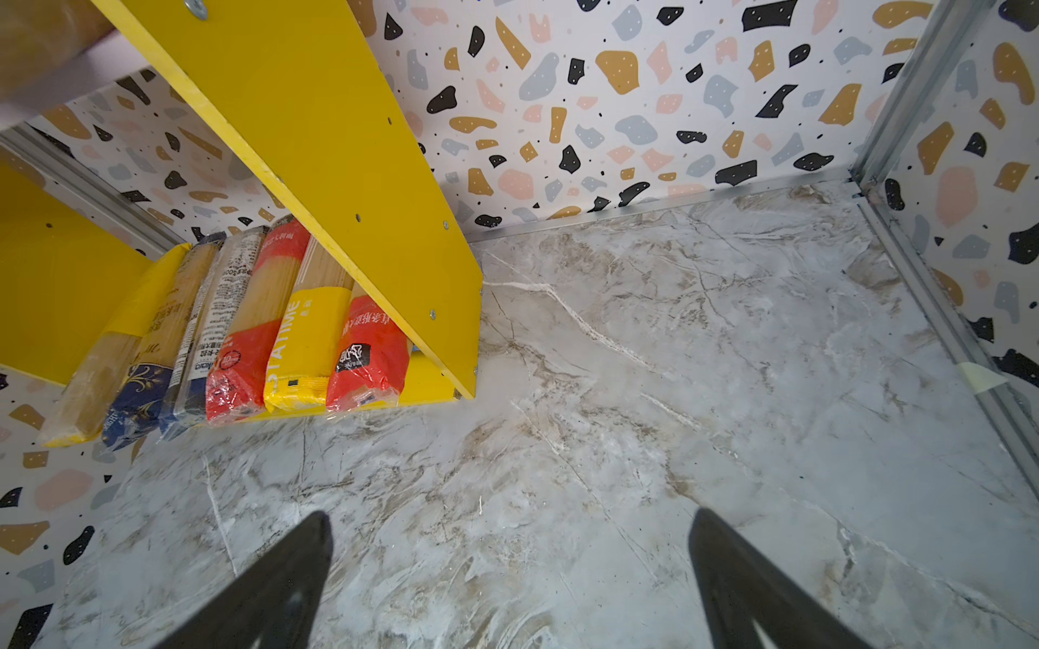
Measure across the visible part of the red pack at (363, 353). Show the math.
Physical size: about 6.5 cm
Edge pixels: (338, 347), (407, 366)
Size in the image = sqrt((407 - 338)^2 + (366 - 347)^2) = 72 px
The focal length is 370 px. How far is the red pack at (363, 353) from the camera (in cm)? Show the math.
Distance = focal length * physical size / size in the image = 370 * 6.5 / 72 = 33.4 cm
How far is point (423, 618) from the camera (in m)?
0.374
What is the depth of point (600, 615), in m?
0.336
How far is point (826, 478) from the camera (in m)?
0.343
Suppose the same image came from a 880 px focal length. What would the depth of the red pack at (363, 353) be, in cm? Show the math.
Distance = focal length * physical size / size in the image = 880 * 6.5 / 72 = 79.4 cm
